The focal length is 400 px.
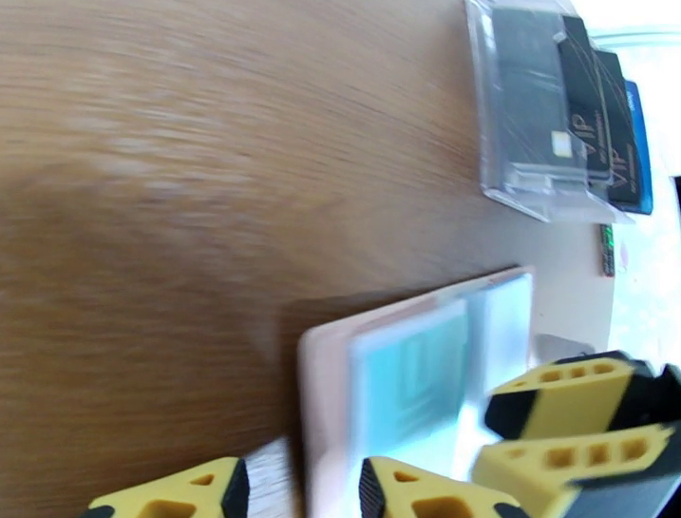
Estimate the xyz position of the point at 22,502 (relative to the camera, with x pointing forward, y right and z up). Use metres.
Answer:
(0.050, -0.066, -0.052)

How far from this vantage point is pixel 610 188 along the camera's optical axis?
160 millimetres

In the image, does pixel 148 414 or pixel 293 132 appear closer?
pixel 148 414

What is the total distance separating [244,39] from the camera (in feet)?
0.274

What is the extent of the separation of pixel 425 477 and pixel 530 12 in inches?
7.76

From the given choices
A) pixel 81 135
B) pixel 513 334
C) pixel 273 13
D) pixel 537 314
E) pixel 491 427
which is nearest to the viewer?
pixel 81 135

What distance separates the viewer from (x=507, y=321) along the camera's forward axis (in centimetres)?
17.4

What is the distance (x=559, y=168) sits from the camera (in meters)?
0.149

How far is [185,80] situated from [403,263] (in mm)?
83

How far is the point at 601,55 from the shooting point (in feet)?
0.486

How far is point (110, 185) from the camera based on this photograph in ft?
0.218

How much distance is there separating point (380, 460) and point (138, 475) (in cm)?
5.5

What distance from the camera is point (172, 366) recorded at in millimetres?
76

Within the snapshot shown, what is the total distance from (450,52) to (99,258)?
14.8 cm

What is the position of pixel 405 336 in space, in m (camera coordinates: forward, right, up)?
(0.117, 0.019, -0.023)

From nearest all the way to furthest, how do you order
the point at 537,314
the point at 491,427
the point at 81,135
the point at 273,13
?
the point at 81,135 → the point at 273,13 → the point at 491,427 → the point at 537,314

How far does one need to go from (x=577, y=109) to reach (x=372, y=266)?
127mm

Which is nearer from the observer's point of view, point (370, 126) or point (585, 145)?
point (370, 126)

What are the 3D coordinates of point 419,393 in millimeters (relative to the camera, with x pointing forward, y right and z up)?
(124, 26, -43)

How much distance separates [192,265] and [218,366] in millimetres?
23

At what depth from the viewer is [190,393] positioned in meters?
0.079

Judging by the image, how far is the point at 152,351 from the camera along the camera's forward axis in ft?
0.241

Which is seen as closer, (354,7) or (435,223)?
(354,7)
